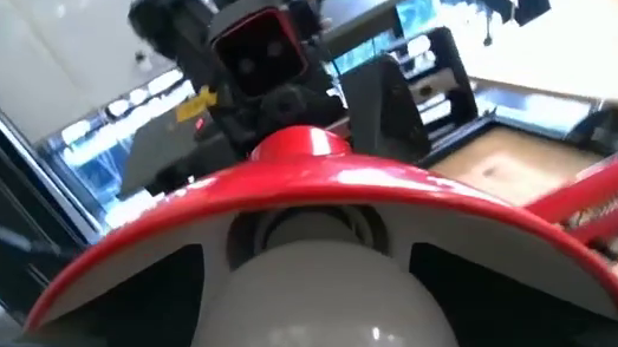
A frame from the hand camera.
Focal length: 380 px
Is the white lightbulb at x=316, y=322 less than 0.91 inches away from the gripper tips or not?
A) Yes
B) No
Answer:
B) No
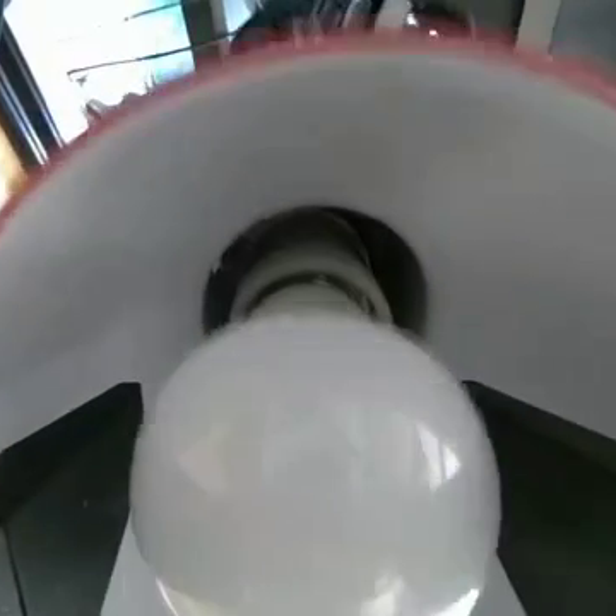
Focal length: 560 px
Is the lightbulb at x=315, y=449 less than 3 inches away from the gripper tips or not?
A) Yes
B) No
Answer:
A) Yes
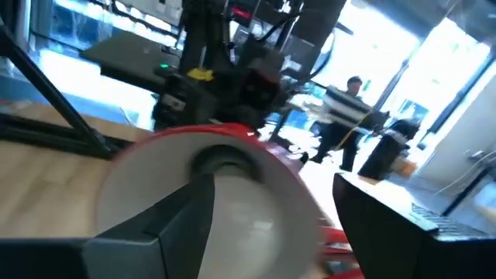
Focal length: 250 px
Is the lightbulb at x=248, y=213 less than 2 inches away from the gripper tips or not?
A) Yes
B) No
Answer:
A) Yes
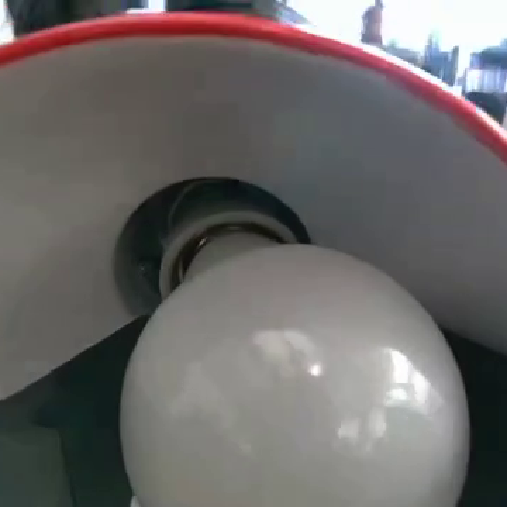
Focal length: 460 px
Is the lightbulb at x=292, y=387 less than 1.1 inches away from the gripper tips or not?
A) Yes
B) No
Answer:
B) No
